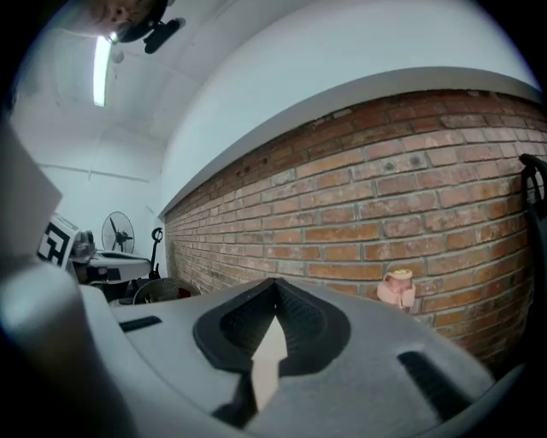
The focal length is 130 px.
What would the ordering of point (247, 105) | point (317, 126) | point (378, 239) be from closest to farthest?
point (378, 239) → point (317, 126) → point (247, 105)

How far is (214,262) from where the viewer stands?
0.752m

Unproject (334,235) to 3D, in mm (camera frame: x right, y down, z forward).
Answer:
(179, 62, 369)

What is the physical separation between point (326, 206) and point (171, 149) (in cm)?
246.9

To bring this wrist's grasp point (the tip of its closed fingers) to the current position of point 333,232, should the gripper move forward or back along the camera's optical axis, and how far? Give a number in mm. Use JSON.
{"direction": "forward", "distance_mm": 265}

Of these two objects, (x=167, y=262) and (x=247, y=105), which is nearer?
(x=247, y=105)

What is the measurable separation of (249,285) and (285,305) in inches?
1.30

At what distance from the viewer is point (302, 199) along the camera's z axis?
0.441m

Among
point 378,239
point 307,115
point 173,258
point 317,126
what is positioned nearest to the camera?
point 378,239

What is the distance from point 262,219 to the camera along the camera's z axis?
1.779ft

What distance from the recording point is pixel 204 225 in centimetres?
86.7

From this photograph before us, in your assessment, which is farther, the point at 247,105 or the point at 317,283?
the point at 247,105

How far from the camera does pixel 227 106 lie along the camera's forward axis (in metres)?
0.578

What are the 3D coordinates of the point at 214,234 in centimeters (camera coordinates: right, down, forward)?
(-39.7, 12.4, 77.6)

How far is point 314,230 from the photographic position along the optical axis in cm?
40.9

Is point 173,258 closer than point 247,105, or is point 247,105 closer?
point 247,105

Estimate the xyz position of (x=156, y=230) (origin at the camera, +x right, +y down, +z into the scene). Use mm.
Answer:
(-1498, 190, 1272)

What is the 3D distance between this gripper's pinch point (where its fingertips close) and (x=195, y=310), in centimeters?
6.5

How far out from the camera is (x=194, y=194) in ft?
3.422

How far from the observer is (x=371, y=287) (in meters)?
0.290

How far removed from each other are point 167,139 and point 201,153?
8.958 ft

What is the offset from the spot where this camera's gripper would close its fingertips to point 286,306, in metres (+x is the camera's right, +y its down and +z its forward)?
(0.015, 0.017, -0.020)

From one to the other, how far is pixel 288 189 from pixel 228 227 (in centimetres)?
40.5

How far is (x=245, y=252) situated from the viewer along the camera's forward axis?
1.940 feet

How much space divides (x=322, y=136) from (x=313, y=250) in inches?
15.87

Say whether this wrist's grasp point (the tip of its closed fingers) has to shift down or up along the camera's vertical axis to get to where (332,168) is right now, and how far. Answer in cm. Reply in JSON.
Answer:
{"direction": "up", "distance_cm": 20.5}

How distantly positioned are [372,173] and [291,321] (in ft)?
1.346
